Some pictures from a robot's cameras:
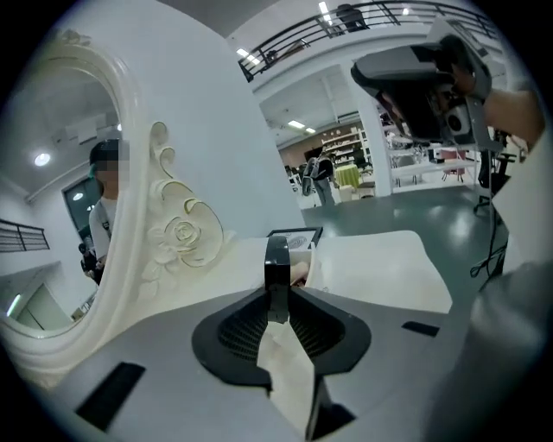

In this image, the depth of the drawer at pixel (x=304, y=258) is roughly 0.235 m.
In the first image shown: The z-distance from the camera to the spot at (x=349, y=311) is 0.060 m.
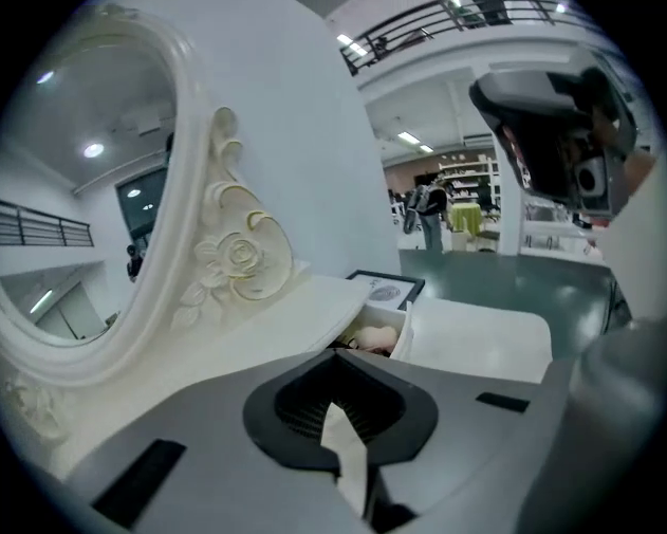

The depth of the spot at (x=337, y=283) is 0.272 m.
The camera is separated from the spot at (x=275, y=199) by 0.279 m.
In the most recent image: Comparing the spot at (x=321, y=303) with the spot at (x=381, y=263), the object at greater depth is the spot at (x=381, y=263).
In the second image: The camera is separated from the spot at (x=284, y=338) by 0.186 m.
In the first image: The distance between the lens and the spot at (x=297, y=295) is 0.087 m.
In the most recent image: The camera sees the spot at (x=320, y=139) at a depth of 0.346 m.
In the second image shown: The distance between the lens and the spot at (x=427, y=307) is 0.279 m.
